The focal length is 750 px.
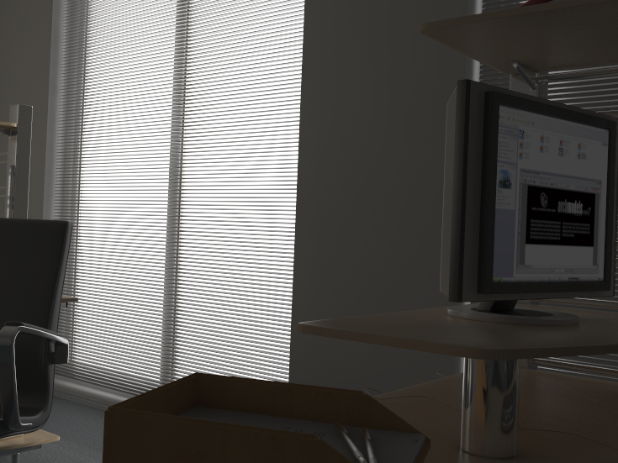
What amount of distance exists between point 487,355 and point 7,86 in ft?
15.1

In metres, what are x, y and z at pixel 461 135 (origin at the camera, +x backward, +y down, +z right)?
(-1.27, -0.16, 0.26)

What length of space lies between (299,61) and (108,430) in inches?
115

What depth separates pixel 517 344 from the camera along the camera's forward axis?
111cm

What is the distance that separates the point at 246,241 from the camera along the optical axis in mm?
3651

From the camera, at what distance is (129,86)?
13.8 ft

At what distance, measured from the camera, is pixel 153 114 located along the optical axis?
408 centimetres

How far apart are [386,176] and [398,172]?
0.06m

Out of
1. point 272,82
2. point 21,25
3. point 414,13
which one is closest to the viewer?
point 414,13

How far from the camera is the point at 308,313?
333 centimetres

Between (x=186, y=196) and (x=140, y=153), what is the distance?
47 cm

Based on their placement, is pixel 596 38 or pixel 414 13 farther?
pixel 414 13

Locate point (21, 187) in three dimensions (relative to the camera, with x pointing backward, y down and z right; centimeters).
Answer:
(-328, -20, -129)

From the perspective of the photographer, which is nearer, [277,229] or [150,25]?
[277,229]

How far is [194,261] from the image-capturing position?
3.86 meters

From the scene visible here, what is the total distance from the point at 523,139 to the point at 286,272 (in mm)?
2372

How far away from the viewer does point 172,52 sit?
4180 millimetres

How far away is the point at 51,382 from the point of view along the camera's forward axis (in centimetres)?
215

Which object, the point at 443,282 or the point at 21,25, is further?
the point at 21,25

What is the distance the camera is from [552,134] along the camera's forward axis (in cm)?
141

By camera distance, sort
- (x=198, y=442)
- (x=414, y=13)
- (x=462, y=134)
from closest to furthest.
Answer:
(x=198, y=442) → (x=462, y=134) → (x=414, y=13)

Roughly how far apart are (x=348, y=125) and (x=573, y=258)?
1.86m

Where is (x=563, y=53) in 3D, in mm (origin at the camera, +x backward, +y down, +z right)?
(-1670, -392, 559)
